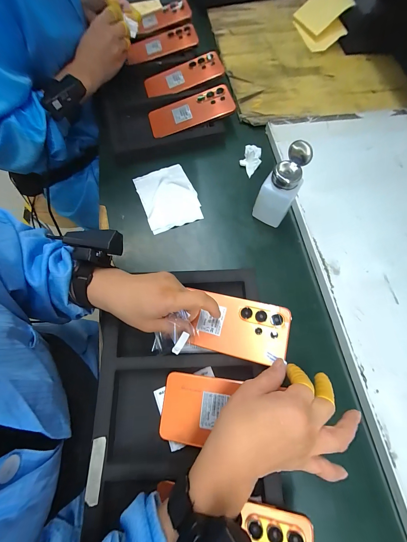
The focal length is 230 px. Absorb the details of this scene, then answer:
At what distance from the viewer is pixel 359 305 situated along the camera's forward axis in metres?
0.338

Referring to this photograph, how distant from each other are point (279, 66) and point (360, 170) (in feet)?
1.117

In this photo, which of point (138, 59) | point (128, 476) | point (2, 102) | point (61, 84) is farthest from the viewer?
point (138, 59)

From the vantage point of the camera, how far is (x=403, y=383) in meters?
0.304

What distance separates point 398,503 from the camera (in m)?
0.265

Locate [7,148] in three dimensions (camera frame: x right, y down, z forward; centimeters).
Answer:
(-31.1, -19.4, 36.6)

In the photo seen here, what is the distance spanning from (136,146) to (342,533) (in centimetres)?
64.2

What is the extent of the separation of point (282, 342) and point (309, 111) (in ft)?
1.629

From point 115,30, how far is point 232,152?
0.277 meters

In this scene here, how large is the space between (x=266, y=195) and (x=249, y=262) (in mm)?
109

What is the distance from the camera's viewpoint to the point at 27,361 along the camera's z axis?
23.3cm

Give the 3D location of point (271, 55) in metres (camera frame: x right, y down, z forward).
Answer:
(0.169, -0.535, 0.569)

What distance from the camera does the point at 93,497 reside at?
0.839 feet

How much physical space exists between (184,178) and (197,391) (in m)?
0.367

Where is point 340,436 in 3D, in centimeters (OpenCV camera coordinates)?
(13.5, 16.3, 22.5)

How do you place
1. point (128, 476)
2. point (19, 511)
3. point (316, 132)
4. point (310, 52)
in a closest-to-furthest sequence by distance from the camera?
point (19, 511) < point (128, 476) < point (316, 132) < point (310, 52)

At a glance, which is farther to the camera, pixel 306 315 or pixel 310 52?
pixel 310 52

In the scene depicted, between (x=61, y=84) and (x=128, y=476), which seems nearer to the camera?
(x=128, y=476)

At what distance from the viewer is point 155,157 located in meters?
0.444

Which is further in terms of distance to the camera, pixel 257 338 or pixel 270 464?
pixel 257 338

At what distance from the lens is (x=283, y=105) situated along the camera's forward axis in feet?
1.644

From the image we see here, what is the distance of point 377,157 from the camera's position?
0.447 m

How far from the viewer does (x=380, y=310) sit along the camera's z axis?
33.5 cm
